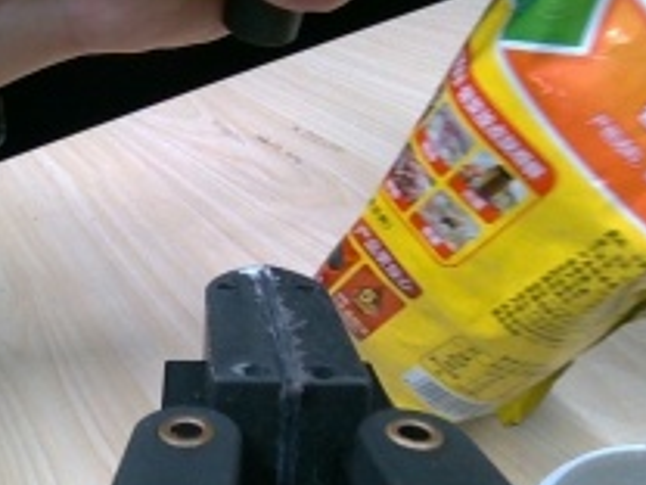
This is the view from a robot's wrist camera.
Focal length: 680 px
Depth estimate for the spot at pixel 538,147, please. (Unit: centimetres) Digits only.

15.0

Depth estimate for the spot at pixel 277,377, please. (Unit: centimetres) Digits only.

7.9

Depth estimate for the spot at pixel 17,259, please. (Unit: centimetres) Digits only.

35.0

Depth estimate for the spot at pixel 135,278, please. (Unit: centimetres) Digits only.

32.9

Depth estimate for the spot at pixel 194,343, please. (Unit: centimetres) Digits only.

28.6

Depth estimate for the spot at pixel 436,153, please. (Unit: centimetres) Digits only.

16.8

